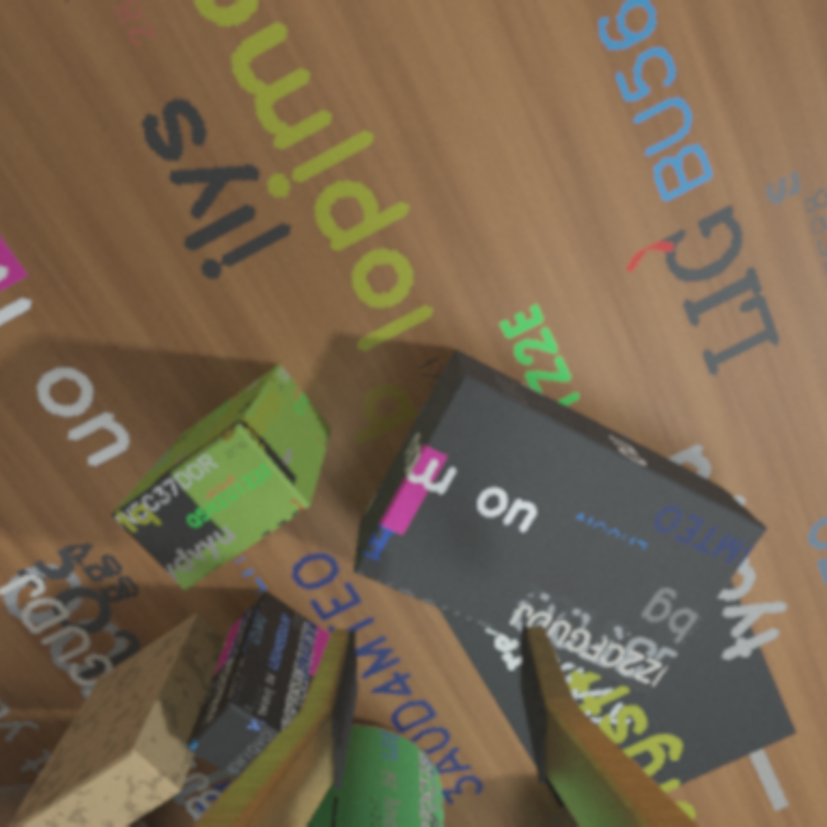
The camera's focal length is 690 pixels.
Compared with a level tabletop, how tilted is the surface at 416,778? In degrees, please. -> 90°
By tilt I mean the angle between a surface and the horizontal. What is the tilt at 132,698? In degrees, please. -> 90°
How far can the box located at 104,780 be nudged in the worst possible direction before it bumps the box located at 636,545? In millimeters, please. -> 61 mm
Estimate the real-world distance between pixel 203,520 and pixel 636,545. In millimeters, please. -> 117 mm
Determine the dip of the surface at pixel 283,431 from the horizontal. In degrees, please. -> 90°
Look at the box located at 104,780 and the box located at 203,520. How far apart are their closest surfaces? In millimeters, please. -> 45 mm
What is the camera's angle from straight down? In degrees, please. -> 18°
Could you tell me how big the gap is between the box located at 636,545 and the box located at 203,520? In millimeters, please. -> 22 mm
